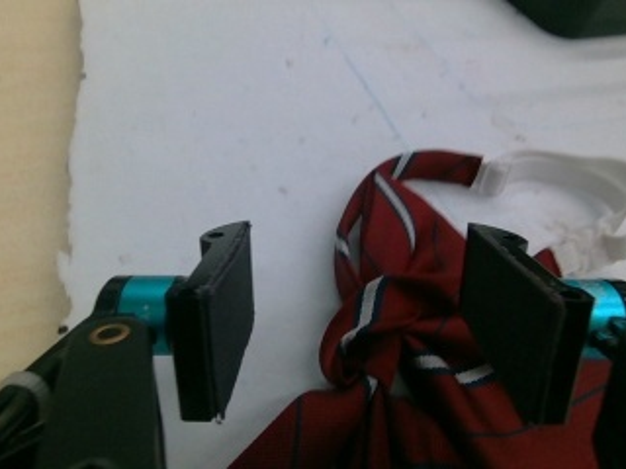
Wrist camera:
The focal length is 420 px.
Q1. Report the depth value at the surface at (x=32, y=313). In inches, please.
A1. The surface at (x=32, y=313) sits about 5.1 inches away.

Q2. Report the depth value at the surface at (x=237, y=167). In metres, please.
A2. About 0.170 metres.

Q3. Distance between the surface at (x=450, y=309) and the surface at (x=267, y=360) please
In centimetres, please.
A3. Straight line: 5.5 centimetres.

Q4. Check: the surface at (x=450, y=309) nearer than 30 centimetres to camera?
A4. Yep.

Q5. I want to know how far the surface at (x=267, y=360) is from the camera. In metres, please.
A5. Approximately 0.125 metres.

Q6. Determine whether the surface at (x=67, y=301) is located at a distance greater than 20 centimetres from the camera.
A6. Nope.

